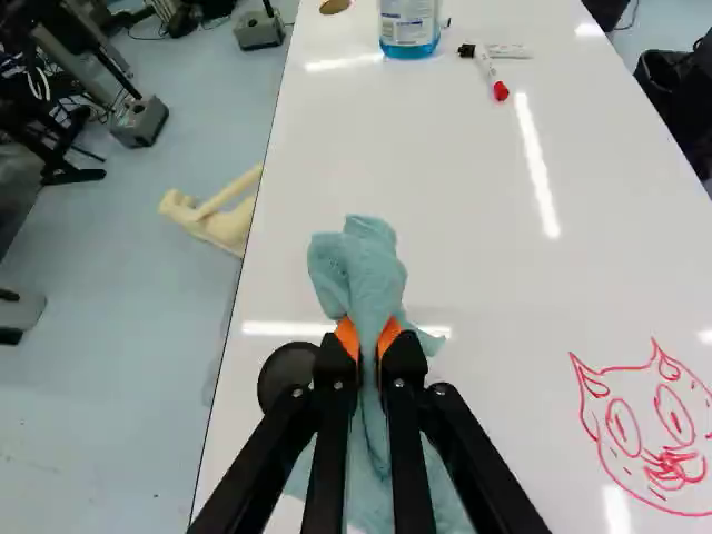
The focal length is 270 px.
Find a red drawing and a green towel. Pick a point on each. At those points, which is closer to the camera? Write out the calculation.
Red drawing: at (652, 435), depth ≈ 22.9 cm
Green towel: at (364, 274), depth ≈ 16.6 cm
Compare the depths: 16.6 < 22.9
Closer to the camera: green towel
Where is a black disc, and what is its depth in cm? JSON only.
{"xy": [286, 376], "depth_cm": 28.4}
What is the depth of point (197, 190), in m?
1.541
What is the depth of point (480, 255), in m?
0.318
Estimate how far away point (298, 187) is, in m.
0.396
